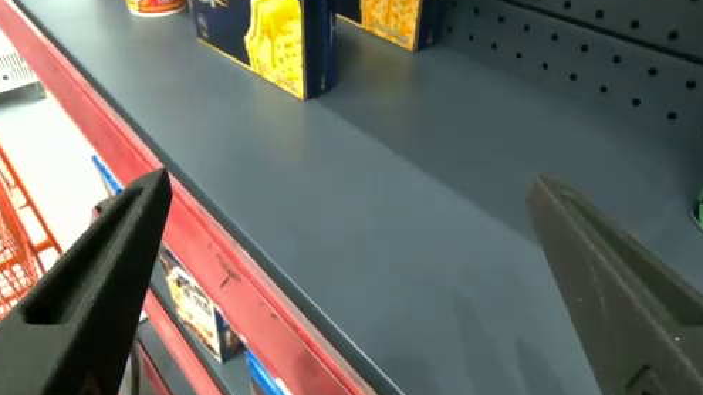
What's the z-distance of the spot at (506, 88) from the camera? Reply in plain English.
Answer:
Looking through the camera, the spot at (506, 88) is about 42.7 centimetres away.
Compute the depth of the spot at (78, 299) in camera coordinates. Reply in plain English.
Answer:
Along the camera's viewing axis, the spot at (78, 299) is 8.1 centimetres out.
In terms of depth, which comes first from the camera: the spot at (80, 58) or the spot at (644, 229)? Reply in plain English.
Answer:
Of the two, the spot at (80, 58) and the spot at (644, 229), the one nearest the camera is the spot at (644, 229).
What depth does the camera see the spot at (450, 336) at? Reply in plain English.
Answer:
The estimated depth of the spot at (450, 336) from the camera is 24.2 centimetres.
How far back is the spot at (396, 252) relative to the spot at (595, 297), as seen by the camera? Reply in plain English.
Answer:
The distance from the camera to the spot at (396, 252) minus the distance to the spot at (595, 297) comes out to 18.3 centimetres.
